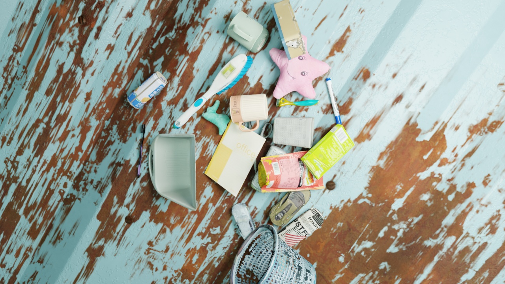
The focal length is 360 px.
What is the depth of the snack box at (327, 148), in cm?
106.9
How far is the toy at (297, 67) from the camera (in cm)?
107.6
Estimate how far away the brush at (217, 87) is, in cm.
111.6
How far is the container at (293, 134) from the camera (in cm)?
109.2
